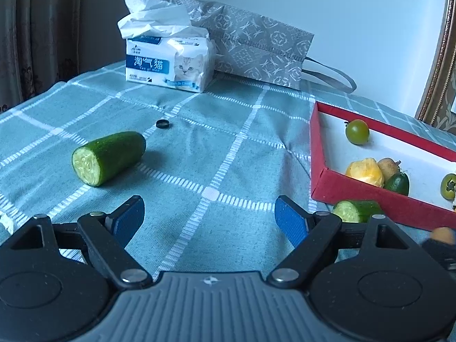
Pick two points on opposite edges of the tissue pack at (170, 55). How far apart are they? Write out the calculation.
Real span ≈ 8.0 cm
Opposite edges: (169, 87), (171, 36)
Span in pixels = sqrt((171 - 169)^2 + (87 - 36)^2) = 51 px
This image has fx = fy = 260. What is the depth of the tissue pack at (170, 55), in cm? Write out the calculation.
Distance from the camera = focal length * real span / span in pixels = 260 * 8.0 / 51 = 40.8 cm
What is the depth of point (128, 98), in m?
0.341
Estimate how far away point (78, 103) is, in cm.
31.1
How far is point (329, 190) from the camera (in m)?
0.206
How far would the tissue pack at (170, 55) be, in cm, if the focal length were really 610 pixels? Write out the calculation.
Distance from the camera = focal length * real span / span in pixels = 610 * 8.0 / 51 = 95.7 cm
